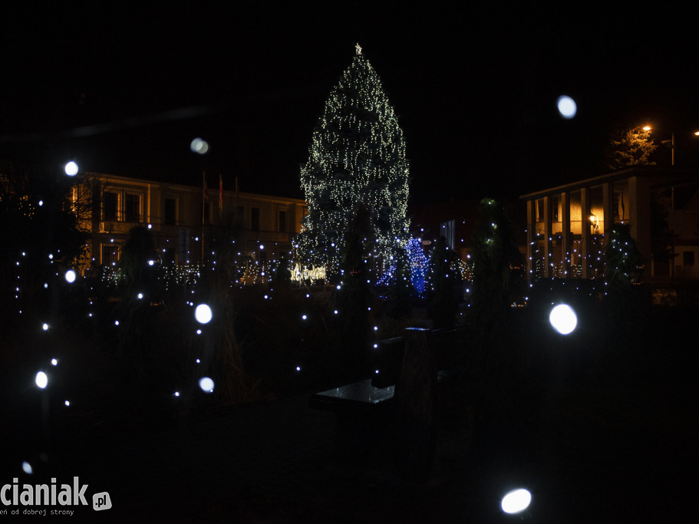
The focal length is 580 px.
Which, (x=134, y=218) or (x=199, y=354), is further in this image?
(x=134, y=218)

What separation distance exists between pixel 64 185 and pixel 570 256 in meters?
23.9

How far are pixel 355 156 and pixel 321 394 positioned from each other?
75.2 feet

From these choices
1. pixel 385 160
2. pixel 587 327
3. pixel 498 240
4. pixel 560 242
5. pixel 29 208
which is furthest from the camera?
pixel 560 242

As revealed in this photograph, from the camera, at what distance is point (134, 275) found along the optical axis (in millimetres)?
8080

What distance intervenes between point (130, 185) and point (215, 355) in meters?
29.4

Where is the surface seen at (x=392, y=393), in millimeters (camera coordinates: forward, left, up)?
(5679, -418, -1288)

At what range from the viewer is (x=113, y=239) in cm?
3107

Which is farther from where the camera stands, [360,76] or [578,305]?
[360,76]

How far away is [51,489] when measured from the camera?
4744 millimetres

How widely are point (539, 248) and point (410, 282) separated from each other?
21.7 m

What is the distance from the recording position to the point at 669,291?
15.1 metres

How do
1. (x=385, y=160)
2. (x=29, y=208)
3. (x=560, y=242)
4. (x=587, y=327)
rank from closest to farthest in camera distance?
(x=587, y=327) < (x=29, y=208) < (x=385, y=160) < (x=560, y=242)

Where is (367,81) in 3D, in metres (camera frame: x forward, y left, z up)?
(27.97, -0.84, 8.67)

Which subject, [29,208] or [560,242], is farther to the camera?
[560,242]

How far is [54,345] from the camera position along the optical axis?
21.9ft

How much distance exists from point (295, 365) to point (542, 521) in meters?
6.00

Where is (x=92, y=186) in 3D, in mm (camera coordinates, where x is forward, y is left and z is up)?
(14217, 6331, 1851)

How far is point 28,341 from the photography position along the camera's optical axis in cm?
665

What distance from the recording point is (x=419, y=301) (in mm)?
25550

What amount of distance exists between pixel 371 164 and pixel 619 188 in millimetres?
12004

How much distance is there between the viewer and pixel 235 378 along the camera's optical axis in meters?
7.67

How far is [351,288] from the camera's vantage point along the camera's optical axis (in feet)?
32.3
